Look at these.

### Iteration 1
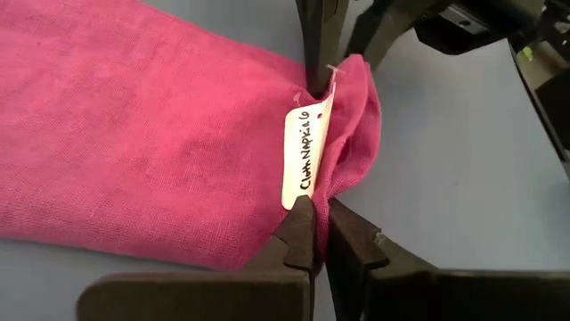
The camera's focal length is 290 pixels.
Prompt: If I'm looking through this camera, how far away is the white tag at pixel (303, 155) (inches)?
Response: 4.6

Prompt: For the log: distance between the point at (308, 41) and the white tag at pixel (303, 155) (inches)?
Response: 2.6


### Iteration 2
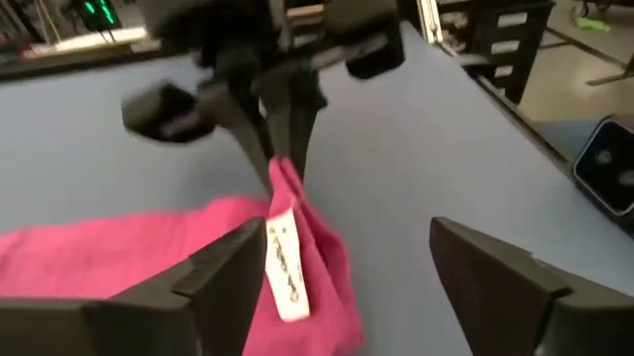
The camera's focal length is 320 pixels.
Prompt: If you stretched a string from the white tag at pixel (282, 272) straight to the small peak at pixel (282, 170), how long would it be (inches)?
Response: 2.3


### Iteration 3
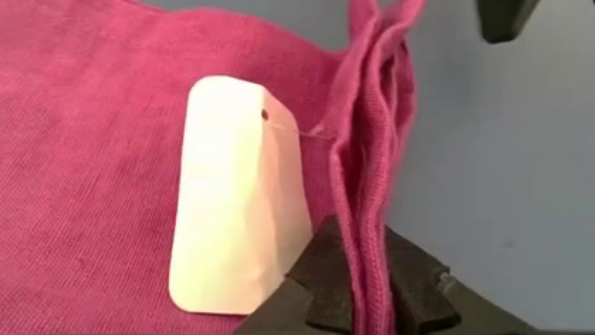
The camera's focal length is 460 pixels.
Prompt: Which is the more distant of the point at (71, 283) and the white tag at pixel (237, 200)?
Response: white tag at pixel (237, 200)

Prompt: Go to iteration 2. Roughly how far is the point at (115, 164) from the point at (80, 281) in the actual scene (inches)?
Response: 5.3

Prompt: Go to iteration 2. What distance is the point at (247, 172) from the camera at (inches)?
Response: 10.6

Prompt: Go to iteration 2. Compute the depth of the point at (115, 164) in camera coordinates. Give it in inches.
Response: 11.9

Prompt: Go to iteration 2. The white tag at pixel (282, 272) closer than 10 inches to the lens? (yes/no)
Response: Yes.

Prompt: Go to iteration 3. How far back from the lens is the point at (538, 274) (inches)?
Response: 5.3

